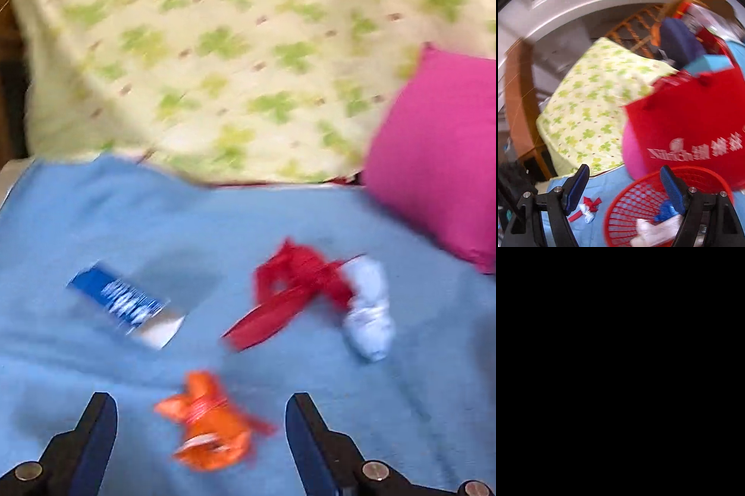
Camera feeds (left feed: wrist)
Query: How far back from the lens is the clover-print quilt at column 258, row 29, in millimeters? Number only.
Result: 860
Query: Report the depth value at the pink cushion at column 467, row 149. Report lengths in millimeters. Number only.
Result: 446
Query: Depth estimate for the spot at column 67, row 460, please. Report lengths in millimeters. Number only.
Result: 68
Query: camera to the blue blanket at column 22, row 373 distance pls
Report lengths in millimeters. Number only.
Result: 253
